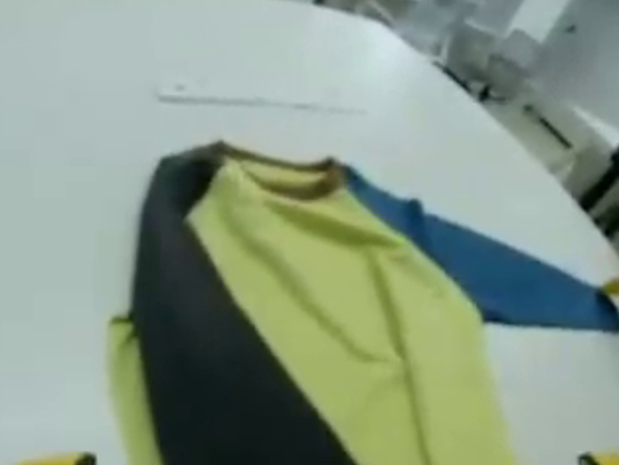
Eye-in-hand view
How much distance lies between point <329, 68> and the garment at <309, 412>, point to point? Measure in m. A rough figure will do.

0.61 meters

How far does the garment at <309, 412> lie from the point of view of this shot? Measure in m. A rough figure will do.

0.24 meters

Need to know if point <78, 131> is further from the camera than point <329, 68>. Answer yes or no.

No

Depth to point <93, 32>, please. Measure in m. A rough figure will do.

0.54 meters

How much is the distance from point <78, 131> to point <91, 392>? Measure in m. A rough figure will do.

0.27 meters

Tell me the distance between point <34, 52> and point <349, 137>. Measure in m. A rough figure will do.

0.46 meters

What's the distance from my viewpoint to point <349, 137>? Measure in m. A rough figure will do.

0.53 meters

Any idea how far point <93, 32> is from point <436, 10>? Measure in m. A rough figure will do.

2.21 meters

